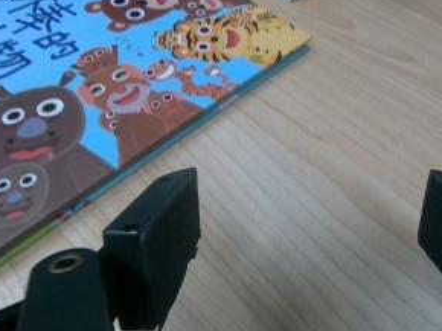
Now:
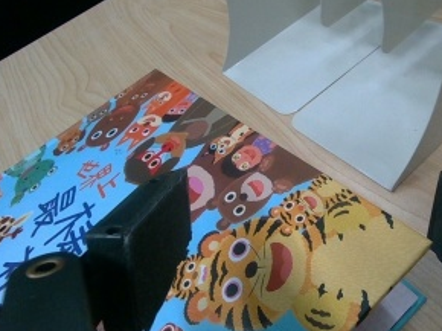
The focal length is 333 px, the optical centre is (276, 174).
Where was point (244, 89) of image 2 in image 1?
out of view
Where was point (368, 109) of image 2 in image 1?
out of view
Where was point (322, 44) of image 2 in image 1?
out of view
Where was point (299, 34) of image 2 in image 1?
out of view
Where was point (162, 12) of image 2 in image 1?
out of view
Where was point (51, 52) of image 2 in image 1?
out of view
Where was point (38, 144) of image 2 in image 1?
out of view
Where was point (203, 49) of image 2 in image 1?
out of view
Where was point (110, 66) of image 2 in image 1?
out of view
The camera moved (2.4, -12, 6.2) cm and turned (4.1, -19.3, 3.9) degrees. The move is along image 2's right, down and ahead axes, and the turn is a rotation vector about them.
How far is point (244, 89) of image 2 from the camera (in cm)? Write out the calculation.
Match in image 1: out of view, so can't triangulate
Depth ≈ 25.2 cm
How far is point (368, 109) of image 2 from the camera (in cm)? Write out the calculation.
Match in image 1: out of view, so can't triangulate
Depth ≈ 20.7 cm
